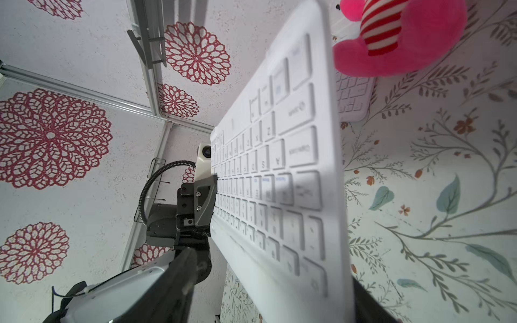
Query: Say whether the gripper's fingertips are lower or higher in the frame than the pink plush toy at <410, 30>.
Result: Lower
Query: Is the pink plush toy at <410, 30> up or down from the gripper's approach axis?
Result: Up
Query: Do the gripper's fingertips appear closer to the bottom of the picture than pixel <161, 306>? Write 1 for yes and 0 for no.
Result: 0
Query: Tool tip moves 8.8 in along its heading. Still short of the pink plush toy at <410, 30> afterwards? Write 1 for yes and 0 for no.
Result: 0
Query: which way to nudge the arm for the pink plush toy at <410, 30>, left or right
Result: Right
